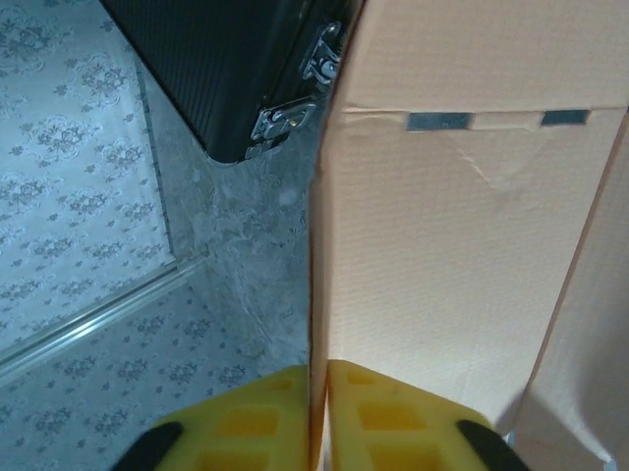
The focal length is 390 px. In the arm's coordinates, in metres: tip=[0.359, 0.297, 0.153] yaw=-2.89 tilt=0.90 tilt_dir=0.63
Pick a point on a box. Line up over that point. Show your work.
Box: pixel (470, 213)
Spot straight below the gripper: (459, 264)
Gap right in the image: about -0.005 m (measured in the arm's xy plane; from this camera angle, the point appears right of the landing spot)
Gap up in the image: about 0.014 m
Image right, in the arm's axes = (cos(yaw), sin(yaw)) = (cos(-2.89), sin(-2.89)) = (-0.969, -0.249)
Image up, in the arm's axes = (-sin(yaw), cos(yaw)) = (0.249, -0.969)
Move = gap right * image right + gap up * image up = -0.005 * (-0.969, -0.249) + 0.014 * (0.249, -0.969) = (0.008, -0.012) m
Target = tip + move = (0.359, 0.297) + (0.008, -0.012) = (0.367, 0.285) m
Length of the move = sqrt(0.008^2 + (-0.012)^2) = 0.014 m
Already lined up (within 0.02 m)? 0.014 < 0.02, so yes
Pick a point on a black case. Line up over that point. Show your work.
Black case: pixel (226, 59)
Spot straight below the gripper: (459, 264)
Gap right in the image: about -0.139 m
Gap up in the image: about 0.030 m
Image right, in the arm's axes = (cos(yaw), sin(yaw)) = (cos(-2.89), sin(-2.89)) = (-0.969, -0.249)
Image up, in the arm's axes = (-sin(yaw), cos(yaw)) = (0.249, -0.969)
Move = gap right * image right + gap up * image up = -0.139 * (-0.969, -0.249) + 0.030 * (0.249, -0.969) = (0.142, 0.006) m
Target = tip + move = (0.359, 0.297) + (0.142, 0.006) = (0.501, 0.303) m
Length of the move = sqrt(0.142^2 + 0.006^2) = 0.142 m
Already lined up (within 0.02 m)? 0.142 >= 0.02, so no
